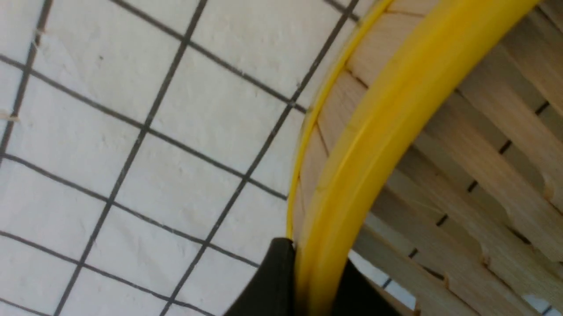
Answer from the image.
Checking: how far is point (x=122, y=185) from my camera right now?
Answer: 183 millimeters
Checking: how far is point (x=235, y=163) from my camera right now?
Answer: 182 millimeters
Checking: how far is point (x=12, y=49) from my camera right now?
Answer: 155 millimeters
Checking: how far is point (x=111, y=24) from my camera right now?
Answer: 154 millimeters
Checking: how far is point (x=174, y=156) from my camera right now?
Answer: 179 millimeters
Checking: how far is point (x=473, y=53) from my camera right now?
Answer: 61 millimeters
